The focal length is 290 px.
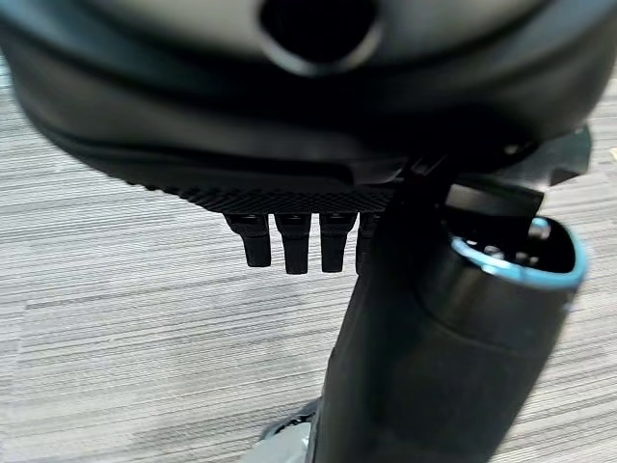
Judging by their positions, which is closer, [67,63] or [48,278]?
[67,63]

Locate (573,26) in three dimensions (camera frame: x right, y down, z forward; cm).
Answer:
(3.9, -3.4, 4.5)

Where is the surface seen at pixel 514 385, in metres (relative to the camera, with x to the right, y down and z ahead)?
(0.041, 0.030, 0.062)

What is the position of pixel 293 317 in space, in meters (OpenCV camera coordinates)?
(-0.057, 0.147, 0.571)

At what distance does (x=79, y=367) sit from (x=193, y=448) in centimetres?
24.7

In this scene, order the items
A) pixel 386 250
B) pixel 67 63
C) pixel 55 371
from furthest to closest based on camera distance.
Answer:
pixel 55 371
pixel 386 250
pixel 67 63

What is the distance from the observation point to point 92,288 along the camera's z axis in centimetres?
55.9

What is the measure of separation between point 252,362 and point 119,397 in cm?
22.6

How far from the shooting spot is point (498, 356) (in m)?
0.06

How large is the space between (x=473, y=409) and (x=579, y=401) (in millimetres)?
729

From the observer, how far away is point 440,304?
0.205 feet

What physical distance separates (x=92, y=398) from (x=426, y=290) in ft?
2.13

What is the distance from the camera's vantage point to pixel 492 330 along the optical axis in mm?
59

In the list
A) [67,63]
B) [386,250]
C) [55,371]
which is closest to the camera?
[67,63]

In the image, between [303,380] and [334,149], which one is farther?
[303,380]

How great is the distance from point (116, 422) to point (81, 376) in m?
0.10

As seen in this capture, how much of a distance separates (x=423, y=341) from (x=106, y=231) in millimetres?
717

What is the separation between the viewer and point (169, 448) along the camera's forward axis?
0.47m

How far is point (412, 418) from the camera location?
73 mm

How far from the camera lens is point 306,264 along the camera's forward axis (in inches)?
6.84

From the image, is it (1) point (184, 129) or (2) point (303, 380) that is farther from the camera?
(2) point (303, 380)

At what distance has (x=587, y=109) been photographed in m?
0.06

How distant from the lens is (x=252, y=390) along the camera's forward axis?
1.696ft
